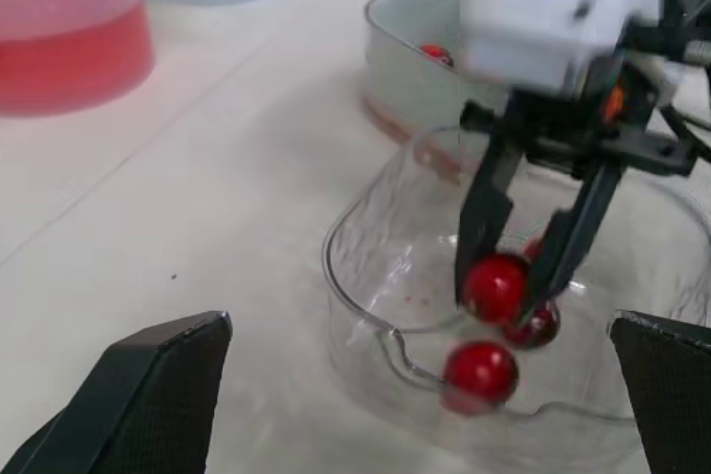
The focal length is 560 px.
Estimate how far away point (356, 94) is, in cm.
44.7
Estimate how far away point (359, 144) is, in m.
0.401
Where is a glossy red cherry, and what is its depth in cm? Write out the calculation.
Location: (480, 369)
Opposite edges: (478, 414), (483, 340)
Apparent span = √((483 − 478)² + (414 − 340)²) = 74 px
Real span ≈ 3.2 cm
Distance from the camera = focal length × real span ÷ apparent span = 560 × 3.2 ÷ 74 = 24.2 cm
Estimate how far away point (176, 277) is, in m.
0.302
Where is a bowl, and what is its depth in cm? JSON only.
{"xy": [415, 220], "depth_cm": 33.3}
